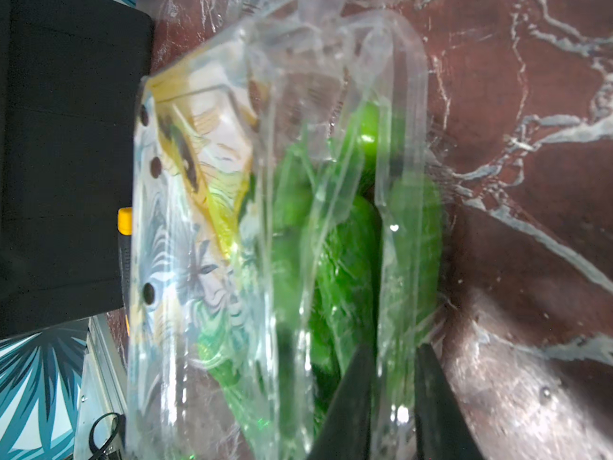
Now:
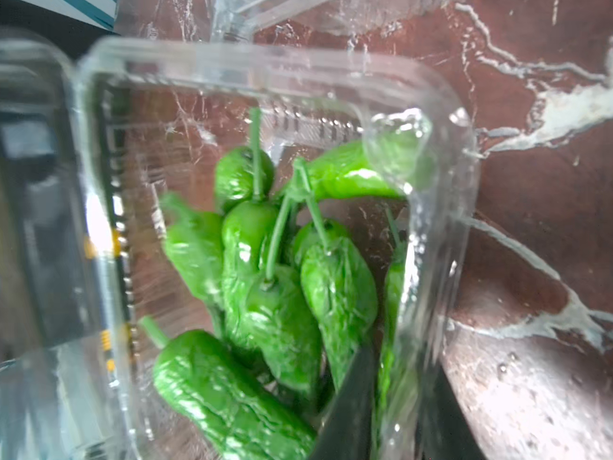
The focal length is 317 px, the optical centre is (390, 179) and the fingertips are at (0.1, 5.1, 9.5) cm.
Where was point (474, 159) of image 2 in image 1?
[522, 151]
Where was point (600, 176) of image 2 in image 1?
out of view
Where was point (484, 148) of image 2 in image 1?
[534, 139]
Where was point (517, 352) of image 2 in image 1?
[565, 376]
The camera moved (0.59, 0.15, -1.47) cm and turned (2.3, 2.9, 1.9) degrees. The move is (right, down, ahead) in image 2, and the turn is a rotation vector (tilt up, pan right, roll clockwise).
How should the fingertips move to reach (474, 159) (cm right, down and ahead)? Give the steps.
Match in image 1: (522, 151)
Lens distortion: small
Corrected for the turn = (522, 151) rotated by (-2.3, -2.9, -1.9) degrees = (502, 160)
Shift in x = 502 − 474 = 28 px
Pixels from centre = 502 − 390 = 112 px
Depth = (focal length × move right − pixels from centre × move ahead) ÷ shift = (317 × 0.59 − 112 × (-1.47)) ÷ 28 = (187.03 − (-164.64)) ÷ 28 = 351.67 ÷ 28 = 12.6 cm
Right of the camera = (x − centre x) × depth ÷ focal length = (474 − 390) × 12.6 ÷ 317 = 3.3 cm
Down from the camera = (y − centre y) × depth ÷ focal length = (159 − 179) × 12.6 ÷ 317 = -0.8 cm
From the fingertips = (right, down, depth) − fingertips = (3.3, -0.8, 12.6) − (0.1, 5.1, 9.5) = (3.2, -5.9, 3.1) cm
Between the fingers? no
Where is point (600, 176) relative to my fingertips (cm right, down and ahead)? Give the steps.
Match in image 1: out of view, so can't triangulate
Estimated depth ≈ 10.2 cm
Right of the camera = (x − centre x) × depth ÷ focal length = (600 − 390) × 10.2 ÷ 317 = 6.8 cm
Down from the camera = (y − centre y) × depth ÷ focal length = (176 − 179) × 10.2 ÷ 317 = -0.1 cm
From the fingertips = (right, down, depth) − fingertips = (6.8, -0.1, 10.2) − (0.1, 5.1, 9.5) = (6.7, -5.2, 0.7) cm
Between the fingers? no
